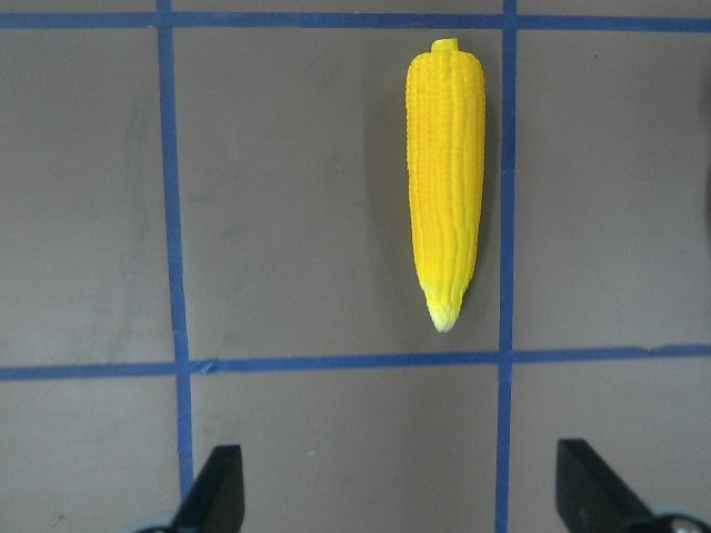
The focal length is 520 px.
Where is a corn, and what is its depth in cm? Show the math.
Location: (446, 77)
Edge pixels: (445, 39), (445, 331)
Apparent size = 331 − 39 = 292 px
Physical size ≈ 19.0 cm
Depth = focal length × physical size / apparent size = 520 × 19.0 / 292 = 33.8 cm
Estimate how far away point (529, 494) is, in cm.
40.1
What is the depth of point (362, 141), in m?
0.359
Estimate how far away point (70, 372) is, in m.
0.367
